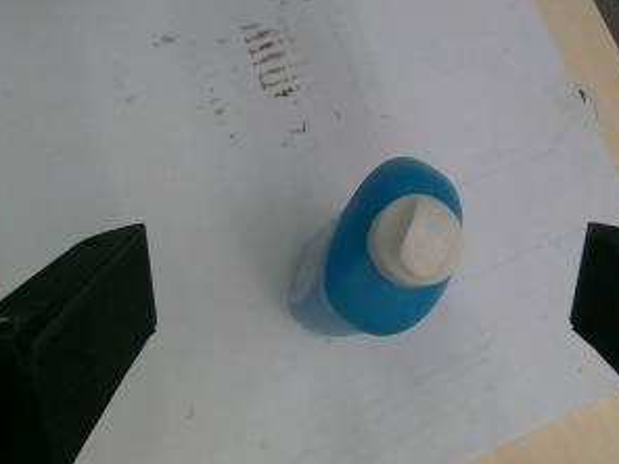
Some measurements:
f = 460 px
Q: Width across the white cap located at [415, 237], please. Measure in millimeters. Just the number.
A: 33
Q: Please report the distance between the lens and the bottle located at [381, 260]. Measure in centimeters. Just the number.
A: 16.1
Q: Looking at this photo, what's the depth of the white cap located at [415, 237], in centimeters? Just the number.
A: 15.3
